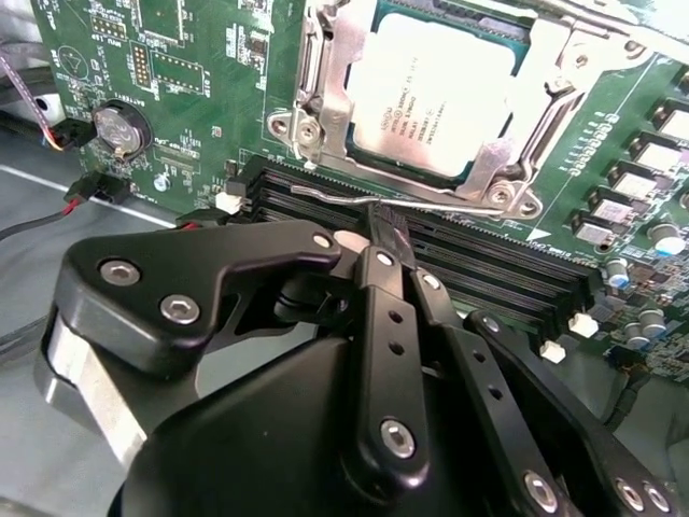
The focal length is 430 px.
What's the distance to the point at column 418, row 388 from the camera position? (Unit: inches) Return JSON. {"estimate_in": 3.0}
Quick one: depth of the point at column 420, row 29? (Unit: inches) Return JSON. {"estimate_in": 4.5}
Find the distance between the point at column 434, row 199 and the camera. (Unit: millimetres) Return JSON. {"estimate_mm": 157}
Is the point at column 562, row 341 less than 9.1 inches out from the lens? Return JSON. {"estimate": true}
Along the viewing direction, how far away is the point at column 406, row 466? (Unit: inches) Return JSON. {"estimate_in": 2.4}
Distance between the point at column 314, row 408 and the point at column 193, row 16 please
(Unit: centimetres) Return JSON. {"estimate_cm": 13.0}
